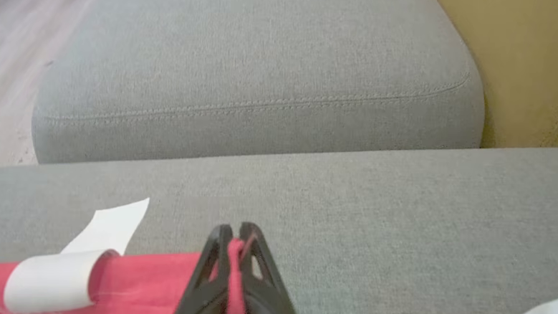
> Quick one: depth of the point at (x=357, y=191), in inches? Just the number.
10.0
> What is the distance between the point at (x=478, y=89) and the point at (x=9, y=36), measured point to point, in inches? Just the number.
63.9
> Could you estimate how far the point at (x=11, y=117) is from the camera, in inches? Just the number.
37.7
